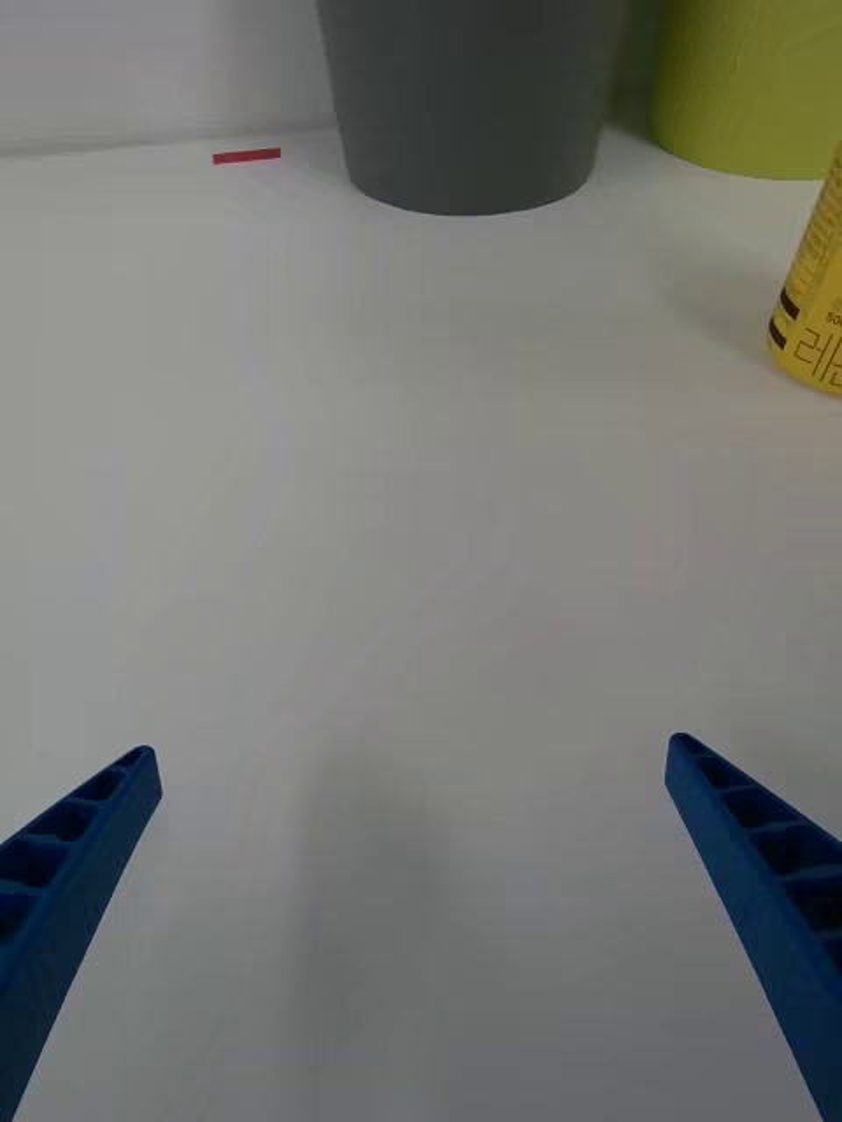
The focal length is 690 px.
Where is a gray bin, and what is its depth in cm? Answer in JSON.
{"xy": [434, 107], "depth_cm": 34.9}
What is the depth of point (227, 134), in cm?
48.6
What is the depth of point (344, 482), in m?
0.249
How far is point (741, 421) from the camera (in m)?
0.264
